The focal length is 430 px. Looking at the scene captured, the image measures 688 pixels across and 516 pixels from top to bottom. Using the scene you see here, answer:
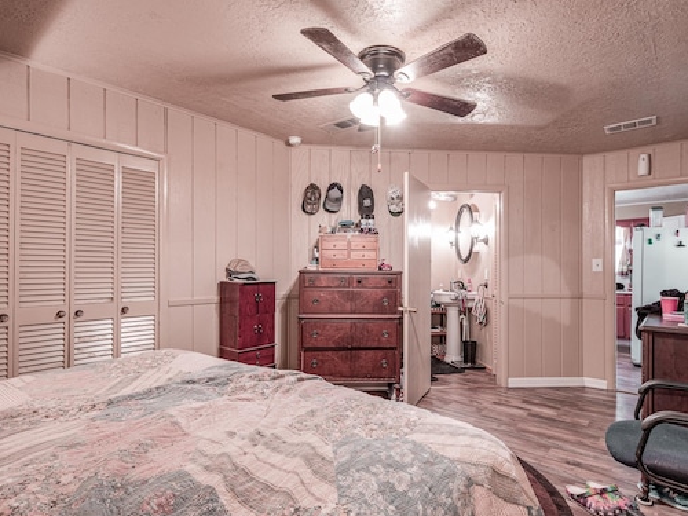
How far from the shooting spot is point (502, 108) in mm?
3195

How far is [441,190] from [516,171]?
0.83 metres

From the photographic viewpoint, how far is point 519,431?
323 centimetres

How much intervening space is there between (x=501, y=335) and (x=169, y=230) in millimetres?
3367

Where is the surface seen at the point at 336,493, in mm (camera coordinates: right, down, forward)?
(-16, 512, 942)

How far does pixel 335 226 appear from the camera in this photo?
4.26m

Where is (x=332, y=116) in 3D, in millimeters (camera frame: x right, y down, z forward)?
(-93, -1144, 3425)

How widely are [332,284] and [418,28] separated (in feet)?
7.20

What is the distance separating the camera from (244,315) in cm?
338

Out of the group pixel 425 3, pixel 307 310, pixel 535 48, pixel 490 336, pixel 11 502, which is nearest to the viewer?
pixel 11 502

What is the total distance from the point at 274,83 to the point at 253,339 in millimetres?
1934

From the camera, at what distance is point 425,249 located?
4.06 meters

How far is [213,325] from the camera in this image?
11.6ft

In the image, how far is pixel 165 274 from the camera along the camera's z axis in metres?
3.21

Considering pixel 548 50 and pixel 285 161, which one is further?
pixel 285 161

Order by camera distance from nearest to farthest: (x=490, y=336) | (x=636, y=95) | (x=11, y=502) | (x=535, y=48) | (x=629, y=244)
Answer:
1. (x=11, y=502)
2. (x=535, y=48)
3. (x=636, y=95)
4. (x=490, y=336)
5. (x=629, y=244)

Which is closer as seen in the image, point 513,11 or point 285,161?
point 513,11

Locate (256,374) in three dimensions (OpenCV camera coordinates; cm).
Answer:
(-36, 48, 178)

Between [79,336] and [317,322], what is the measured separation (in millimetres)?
1741

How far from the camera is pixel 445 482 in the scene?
1.02 metres

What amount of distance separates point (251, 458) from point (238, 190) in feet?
9.75

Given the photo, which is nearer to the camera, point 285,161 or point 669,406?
point 669,406

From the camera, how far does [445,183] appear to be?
4433 mm
